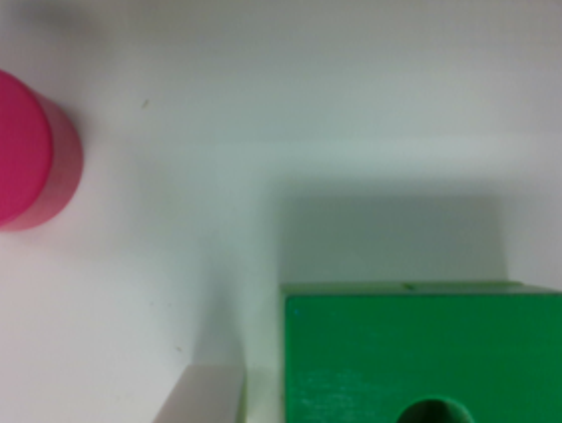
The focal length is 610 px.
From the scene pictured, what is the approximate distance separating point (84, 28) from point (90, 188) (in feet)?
0.129

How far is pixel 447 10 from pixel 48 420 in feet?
0.467

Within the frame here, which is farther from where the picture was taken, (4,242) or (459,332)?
(4,242)

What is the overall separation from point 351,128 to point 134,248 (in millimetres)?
62

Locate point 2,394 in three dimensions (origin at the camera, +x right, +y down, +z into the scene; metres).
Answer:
(-0.068, 0.045, 0.150)

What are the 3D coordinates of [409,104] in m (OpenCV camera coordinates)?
(0.033, -0.027, 0.156)

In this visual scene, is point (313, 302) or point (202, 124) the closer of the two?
point (313, 302)

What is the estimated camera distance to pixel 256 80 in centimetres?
15.4

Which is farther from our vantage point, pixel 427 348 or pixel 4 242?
pixel 4 242

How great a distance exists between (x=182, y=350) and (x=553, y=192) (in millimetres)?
102

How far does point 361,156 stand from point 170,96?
0.050 metres

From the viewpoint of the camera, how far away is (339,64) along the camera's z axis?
15.5 centimetres

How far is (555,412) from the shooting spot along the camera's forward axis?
12.6cm

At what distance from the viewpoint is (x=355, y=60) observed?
0.156m

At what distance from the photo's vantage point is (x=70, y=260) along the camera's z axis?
151 mm

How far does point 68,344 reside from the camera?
151 mm

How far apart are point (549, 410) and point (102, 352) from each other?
0.335ft

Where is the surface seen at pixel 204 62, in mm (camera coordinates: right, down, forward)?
(-19, -37, 153)

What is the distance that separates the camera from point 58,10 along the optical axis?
15.1 cm

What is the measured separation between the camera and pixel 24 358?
0.150 metres

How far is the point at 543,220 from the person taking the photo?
15.8 centimetres
